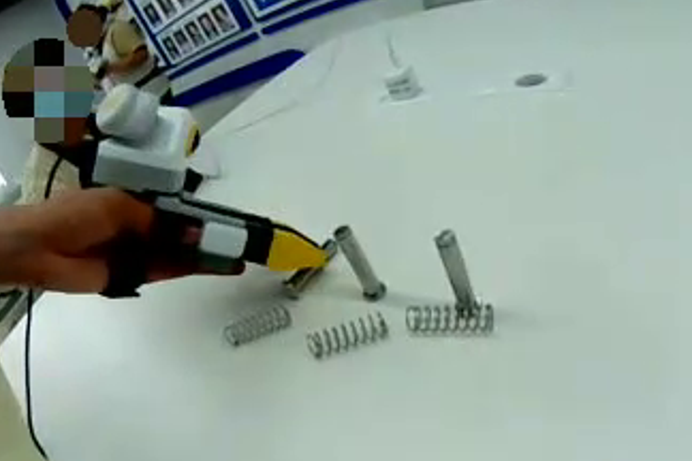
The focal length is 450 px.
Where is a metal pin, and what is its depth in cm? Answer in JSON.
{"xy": [372, 289], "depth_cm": 30.1}
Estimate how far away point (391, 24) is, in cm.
100.2
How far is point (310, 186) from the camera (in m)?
0.476
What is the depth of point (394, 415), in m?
0.231
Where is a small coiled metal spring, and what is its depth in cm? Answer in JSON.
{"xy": [430, 321], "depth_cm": 26.5}
